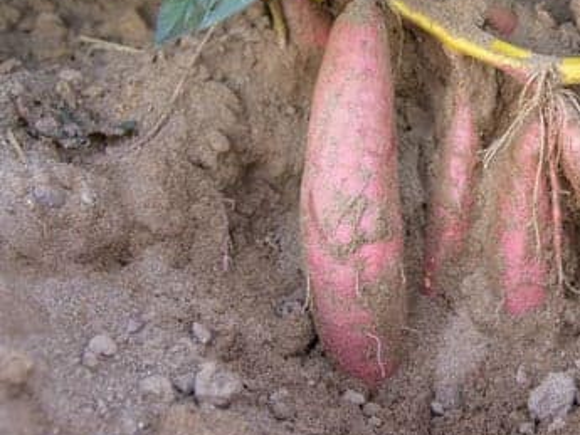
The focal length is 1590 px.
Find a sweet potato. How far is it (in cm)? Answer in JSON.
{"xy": [355, 197], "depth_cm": 72.2}
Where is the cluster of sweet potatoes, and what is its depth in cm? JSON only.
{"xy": [518, 199], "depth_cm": 73.7}
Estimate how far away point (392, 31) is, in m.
0.758
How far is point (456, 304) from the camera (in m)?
0.751
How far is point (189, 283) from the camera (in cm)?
71.9
